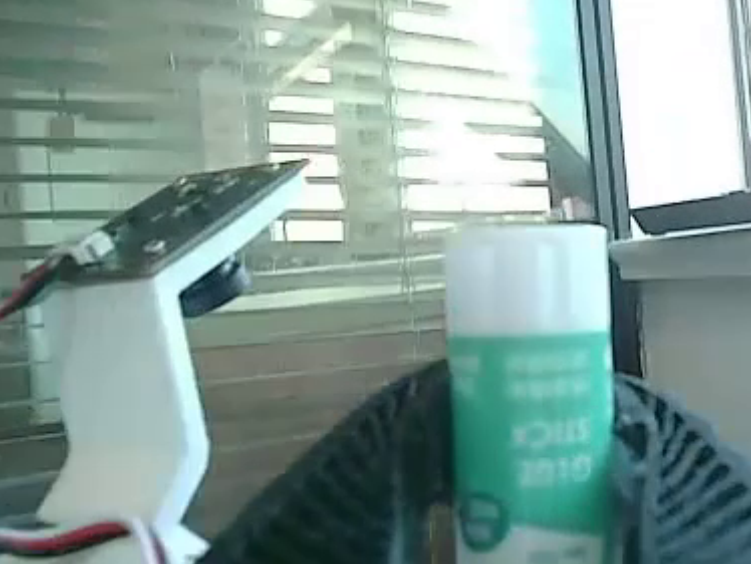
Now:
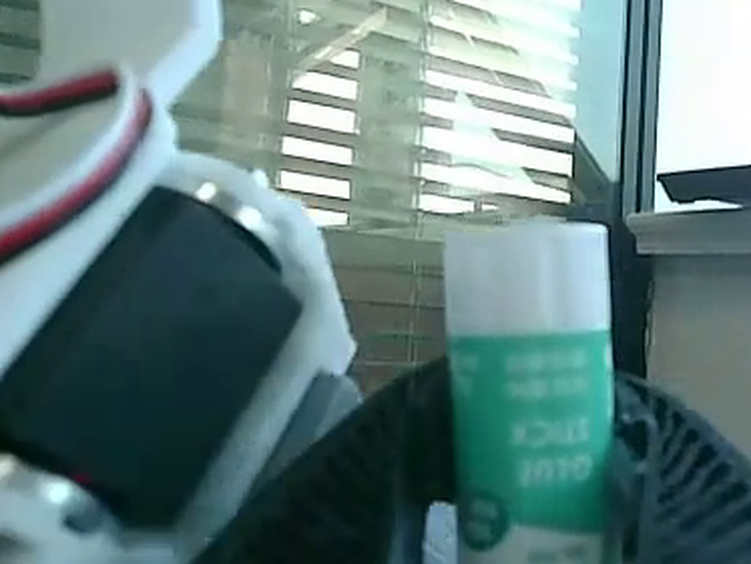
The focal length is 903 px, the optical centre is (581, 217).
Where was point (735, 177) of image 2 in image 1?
[703, 209]
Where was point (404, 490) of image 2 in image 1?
on the gripper
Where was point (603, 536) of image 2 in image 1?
moved
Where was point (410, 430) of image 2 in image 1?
on the gripper
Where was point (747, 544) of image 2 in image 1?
on the gripper
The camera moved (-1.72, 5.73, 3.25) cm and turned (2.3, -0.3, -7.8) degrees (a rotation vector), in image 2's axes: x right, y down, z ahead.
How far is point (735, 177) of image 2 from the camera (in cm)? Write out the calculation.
Match in image 1: (703, 209)
Lens distortion: small
Without the rotation = (703, 209) rotated by (-2.3, 0.3, 7.8) degrees = (705, 262)
Disparity in y = 262 − 177 = 85 px
Pixels from centre = 262 − 217 = 45 px
Depth = (focal length × move down − pixels from centre × move ahead) ÷ disparity = (903 × 5.73 − 45 × 3.25) ÷ 85 = (5174.19 − 146.25) ÷ 85 = 5027.94 ÷ 85 = 59.2 cm
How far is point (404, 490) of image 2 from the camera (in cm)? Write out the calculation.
Match in image 1: it moves with the camera, so can't triangulate
Estimated depth ≈ 10.2 cm
